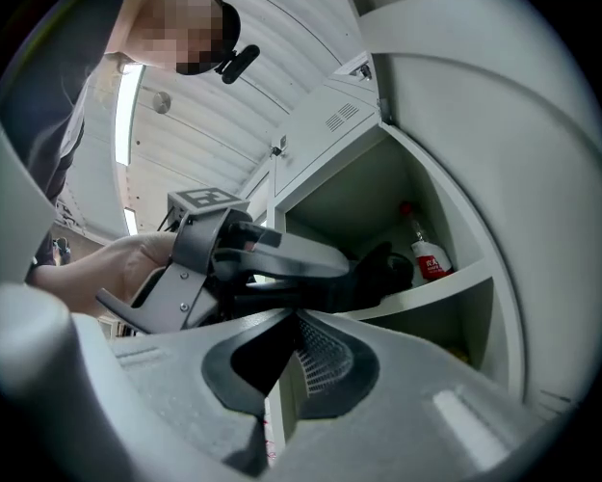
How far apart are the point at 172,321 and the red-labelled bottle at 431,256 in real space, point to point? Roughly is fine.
0.4 metres

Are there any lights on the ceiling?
Yes, there are bright strip lights on the ceiling.

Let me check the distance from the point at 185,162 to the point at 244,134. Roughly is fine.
0.9 metres

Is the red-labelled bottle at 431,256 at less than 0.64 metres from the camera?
Yes

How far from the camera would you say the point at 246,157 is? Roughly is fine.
1.6 metres

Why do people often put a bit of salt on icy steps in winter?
Salt lowers the freezing point of water, which helps the ice melt and makes the steps less slippery.

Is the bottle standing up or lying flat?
Standing upright.

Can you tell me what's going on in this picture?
A fisheye view from a gripper shows a person with a blurred face and a cap holding another gripper-like device beside a pale cabinet with open shelves, where a bottle stands.

